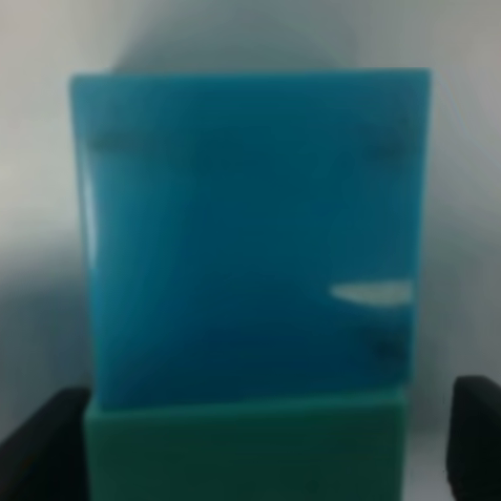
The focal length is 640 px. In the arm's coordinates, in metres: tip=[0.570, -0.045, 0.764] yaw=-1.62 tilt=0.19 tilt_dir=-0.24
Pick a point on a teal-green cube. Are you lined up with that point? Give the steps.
Teal-green cube: pixel (243, 452)
Going straight down, the gripper lands at: (258, 412)
Offset right in the image: about -0.005 m
Offset up in the image: about 0.010 m (measured in the arm's xy plane; from this camera angle, the point appears below the landing spot)
Image right, in the arm's axes = (cos(yaw), sin(yaw)) = (cos(-1.62), sin(-1.62)) = (-0.049, -0.999)
Image up, in the arm's axes = (-sin(yaw), cos(yaw)) = (0.999, -0.049)
Move = offset right * image right + offset up * image up = -0.005 * (-0.049, -0.999) + 0.010 * (0.999, -0.049) = (0.010, 0.005) m
New position = tip + move = (0.570, -0.045) + (0.010, 0.005) = (0.580, -0.040) m
Distance to move = sqrt(0.010^2 + 0.005^2) = 0.011 m
Lined up (within 0.02 m)? 0.011 < 0.02, so yes
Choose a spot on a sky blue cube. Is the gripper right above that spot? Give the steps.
Sky blue cube: pixel (248, 236)
Going straight down, the gripper lands at: (258, 412)
Offset right in the image: about -0.005 m
Offset up in the image: about 0.040 m
Image right, in the arm's axes = (cos(yaw), sin(yaw)) = (cos(-1.62), sin(-1.62)) = (-0.049, -0.999)
Image up, in the arm's axes = (-sin(yaw), cos(yaw)) = (0.999, -0.049)
Move = offset right * image right + offset up * image up = -0.005 * (-0.049, -0.999) + 0.040 * (0.999, -0.049) = (0.040, 0.003) m
New position = tip + move = (0.570, -0.045) + (0.040, 0.003) = (0.610, -0.042) m
Distance to move = sqrt(0.040^2 + 0.003^2) = 0.040 m
Lined up (within 0.02 m)? 0.040 >= 0.02, so no
